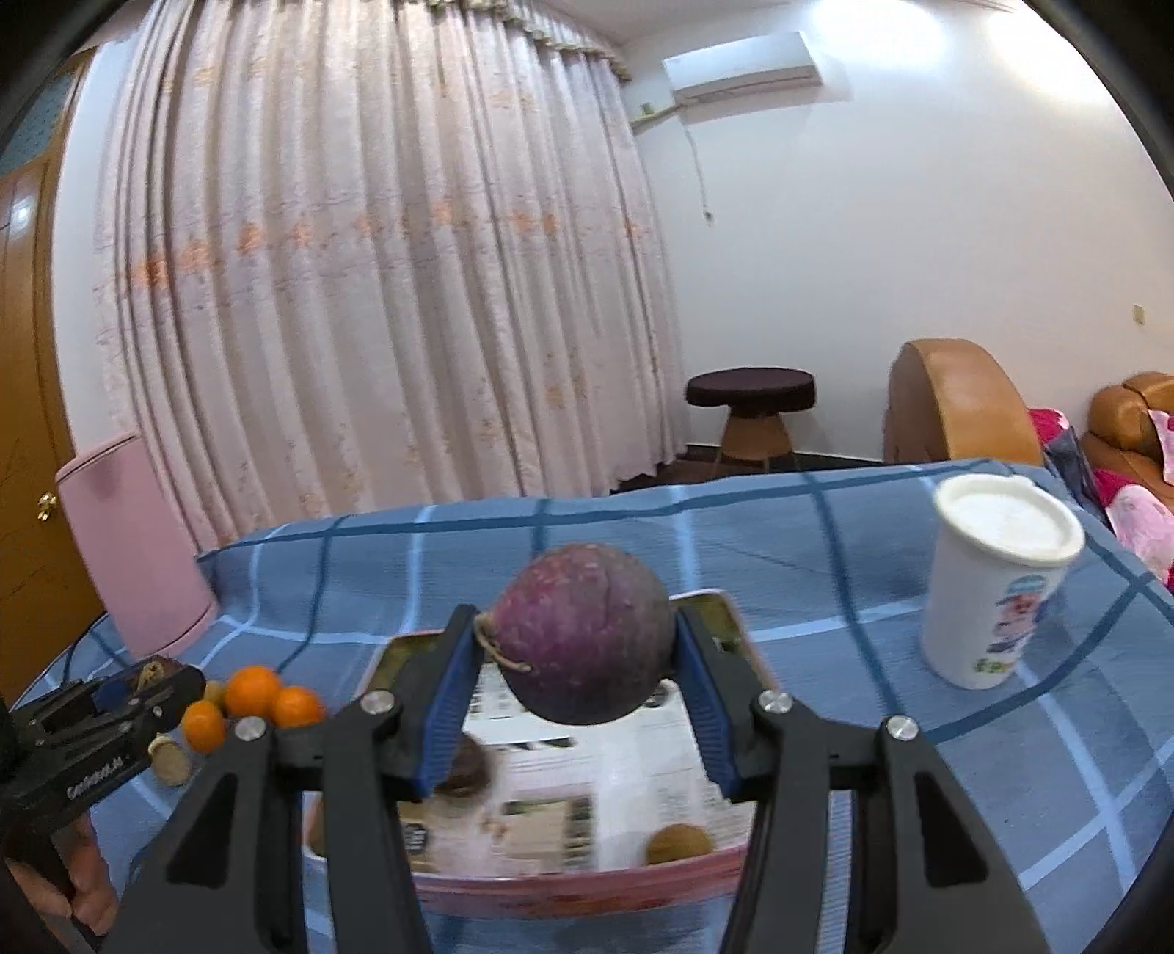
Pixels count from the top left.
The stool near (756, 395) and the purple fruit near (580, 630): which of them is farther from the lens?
The stool
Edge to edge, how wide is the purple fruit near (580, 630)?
4.4 centimetres
